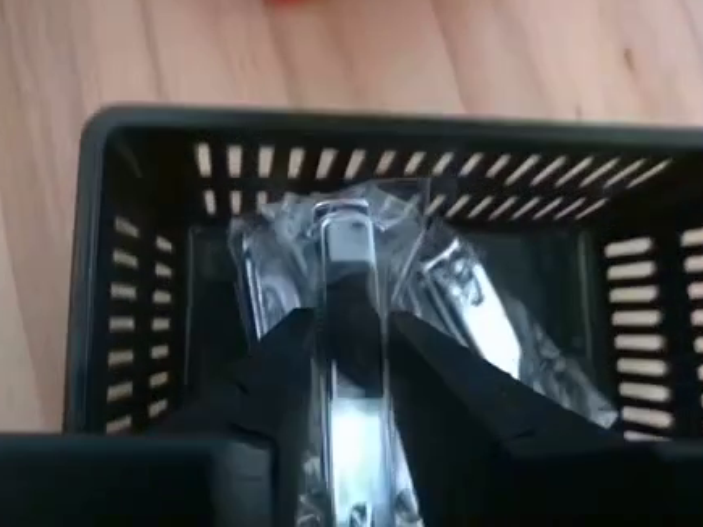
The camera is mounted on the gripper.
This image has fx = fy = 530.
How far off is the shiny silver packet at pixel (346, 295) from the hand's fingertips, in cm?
0.8 cm
